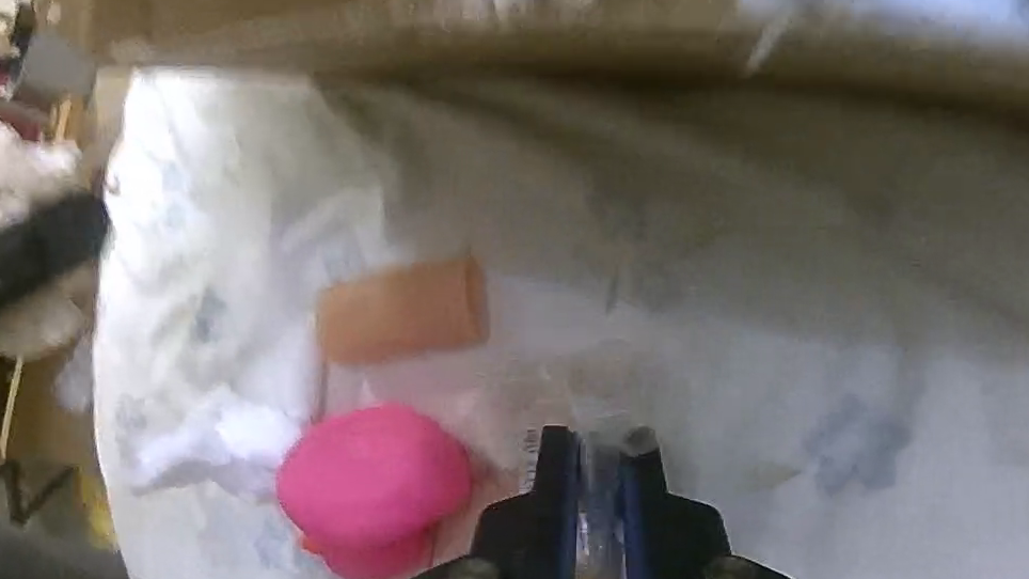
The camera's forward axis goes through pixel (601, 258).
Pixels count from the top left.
Camera-frame coordinates of the pink round lid (x right, y down, z forward), in cm?
[-5.0, 4.5, 13.8]
pos of the orange tube relative to cam, x right, y down, z forward, in cm
[-5.1, 0.8, 16.4]
